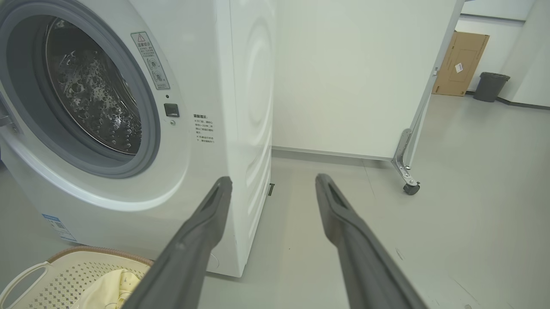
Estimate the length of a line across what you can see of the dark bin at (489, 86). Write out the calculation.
True size ≈ 24.3 cm
Opposite edges: (478, 83), (500, 90)
Apparent size = √((500 - 478)² + (90 - 83)²) = 23 px
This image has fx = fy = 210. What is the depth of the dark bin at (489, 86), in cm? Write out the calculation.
Depth = focal length · true size / apparent size = 210 · 24.3 / 23 = 221.9 cm
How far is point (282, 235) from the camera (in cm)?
67.1
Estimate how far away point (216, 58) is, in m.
0.263
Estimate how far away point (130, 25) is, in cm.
27.3
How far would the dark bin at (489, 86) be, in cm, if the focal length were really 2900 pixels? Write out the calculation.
Depth = focal length · true size / apparent size = 2900 · 24.3 / 23 = 3063.9 cm
